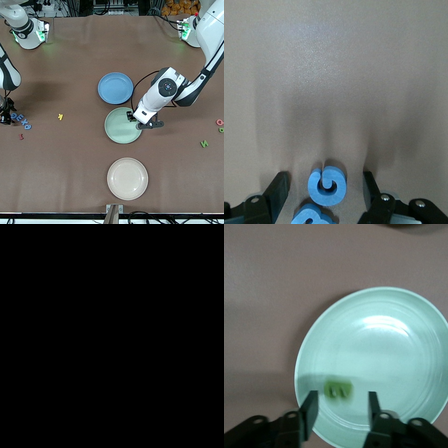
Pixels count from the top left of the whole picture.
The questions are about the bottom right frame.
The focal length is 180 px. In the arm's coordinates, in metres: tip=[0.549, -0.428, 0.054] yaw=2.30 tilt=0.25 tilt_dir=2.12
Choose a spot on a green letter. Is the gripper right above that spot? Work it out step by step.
Green letter: pixel (339, 390)
Going straight down, the gripper lands at: (335, 386)
Error right in the image ≈ 0.005 m
Error up in the image ≈ -0.005 m
Image right, in the arm's axes = (cos(yaw), sin(yaw)) = (cos(2.30), sin(2.30)) = (-0.666, 0.746)
Image up, in the arm's axes = (-sin(yaw), cos(yaw)) = (-0.746, -0.666)
Move = error right × image right + error up × image up = 0.005 × (-0.666, 0.746) + (-0.005) × (-0.746, -0.666) = (0.000, 0.007) m
Goal = tip + move = (0.549, -0.428) + (0.000, 0.007) = (0.549, -0.421) m
Distance to move = √(0.000² + 0.007²) = 0.007 m
Lined up (within 0.02 m)? 0.007 < 0.02, so yes
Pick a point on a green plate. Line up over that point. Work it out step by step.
Green plate: pixel (422, 363)
Going straight down, the gripper lands at: (335, 386)
Error right in the image ≈ 0.115 m
Error up in the image ≈ 0.016 m
Image right, in the arm's axes = (cos(yaw), sin(yaw)) = (cos(2.30), sin(2.30)) = (-0.666, 0.746)
Image up, in the arm's axes = (-sin(yaw), cos(yaw)) = (-0.746, -0.666)
Move = error right × image right + error up × image up = 0.115 × (-0.666, 0.746) + 0.016 × (-0.746, -0.666) = (-0.089, 0.075) m
Goal = tip + move = (0.549, -0.428) + (-0.089, 0.075) = (0.460, -0.353) m
Distance to move = √((-0.089)² + 0.075²) = 0.116 m
Lined up before the move (within 0.02 m)? 0.116 ≥ 0.02, so no
